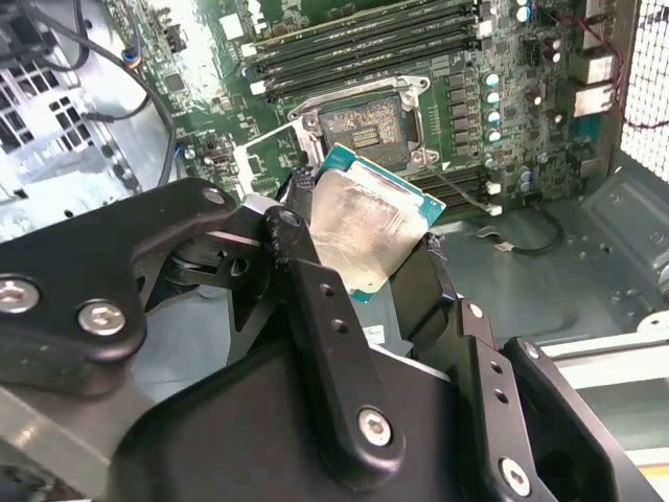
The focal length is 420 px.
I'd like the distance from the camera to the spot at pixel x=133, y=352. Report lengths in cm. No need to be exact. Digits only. 6
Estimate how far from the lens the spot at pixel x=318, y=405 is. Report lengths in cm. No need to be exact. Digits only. 6
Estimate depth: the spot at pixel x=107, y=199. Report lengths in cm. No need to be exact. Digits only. 25
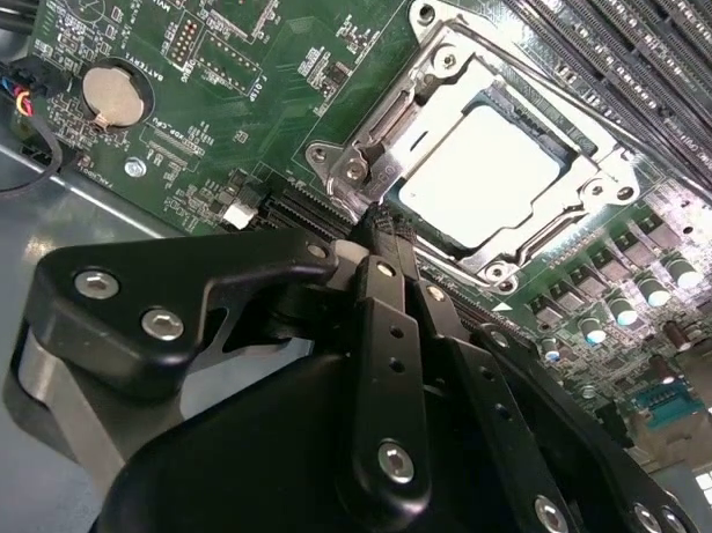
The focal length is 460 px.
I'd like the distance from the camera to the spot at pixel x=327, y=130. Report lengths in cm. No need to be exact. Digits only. 16
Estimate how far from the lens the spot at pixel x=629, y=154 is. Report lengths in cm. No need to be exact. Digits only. 15
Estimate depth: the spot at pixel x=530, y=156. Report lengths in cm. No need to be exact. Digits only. 15
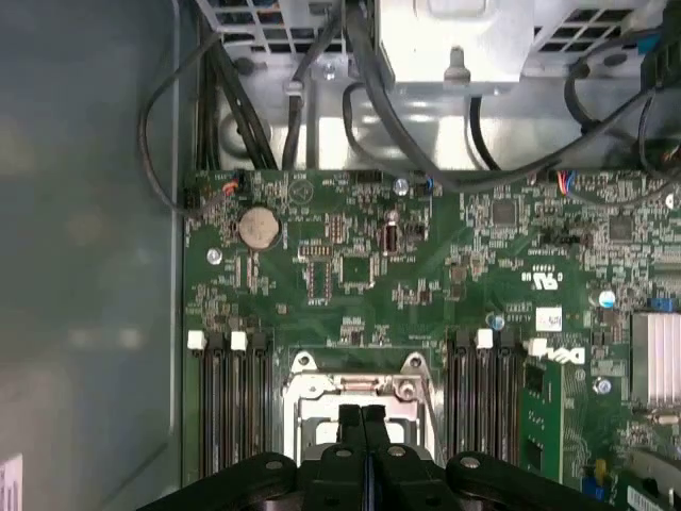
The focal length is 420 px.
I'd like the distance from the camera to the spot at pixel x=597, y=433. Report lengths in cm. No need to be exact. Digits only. 21
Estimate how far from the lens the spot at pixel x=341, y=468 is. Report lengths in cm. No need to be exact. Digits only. 10
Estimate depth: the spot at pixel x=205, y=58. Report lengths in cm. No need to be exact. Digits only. 23
